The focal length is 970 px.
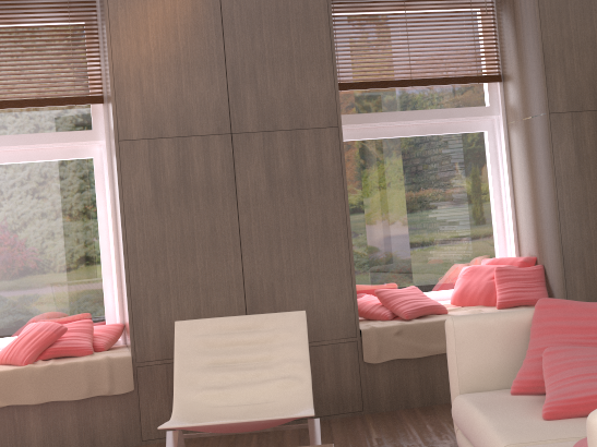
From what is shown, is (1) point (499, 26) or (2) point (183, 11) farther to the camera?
(1) point (499, 26)

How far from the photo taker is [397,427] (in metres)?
5.61

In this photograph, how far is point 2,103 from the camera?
6134 millimetres

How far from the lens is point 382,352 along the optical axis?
6.07m

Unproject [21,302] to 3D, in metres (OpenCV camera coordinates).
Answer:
(-1.79, 0.51, 6.30)

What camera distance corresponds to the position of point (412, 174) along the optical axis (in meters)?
6.91

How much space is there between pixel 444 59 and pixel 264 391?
9.94 ft

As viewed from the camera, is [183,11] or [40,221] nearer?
[183,11]

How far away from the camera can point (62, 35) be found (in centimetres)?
623

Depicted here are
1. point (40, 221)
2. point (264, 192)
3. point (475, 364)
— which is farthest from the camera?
point (40, 221)

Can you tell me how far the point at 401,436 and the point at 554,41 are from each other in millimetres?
2829

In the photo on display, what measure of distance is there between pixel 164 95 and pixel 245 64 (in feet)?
1.75

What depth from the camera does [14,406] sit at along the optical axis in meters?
5.59

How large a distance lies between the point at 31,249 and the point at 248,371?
6.80 ft

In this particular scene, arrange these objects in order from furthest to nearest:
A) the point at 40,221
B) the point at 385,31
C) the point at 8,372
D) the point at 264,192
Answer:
the point at 385,31 > the point at 40,221 > the point at 264,192 > the point at 8,372

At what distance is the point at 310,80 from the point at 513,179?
1.83 metres

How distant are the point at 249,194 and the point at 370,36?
1.60m

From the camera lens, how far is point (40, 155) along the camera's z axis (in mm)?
6320

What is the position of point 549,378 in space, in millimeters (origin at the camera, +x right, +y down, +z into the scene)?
(975, 602, 3781)

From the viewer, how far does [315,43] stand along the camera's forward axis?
6022mm

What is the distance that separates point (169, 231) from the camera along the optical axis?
580 centimetres

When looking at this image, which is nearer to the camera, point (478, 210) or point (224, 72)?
point (224, 72)

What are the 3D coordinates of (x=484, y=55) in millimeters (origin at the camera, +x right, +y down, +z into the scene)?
(1348, -1225, 6973)
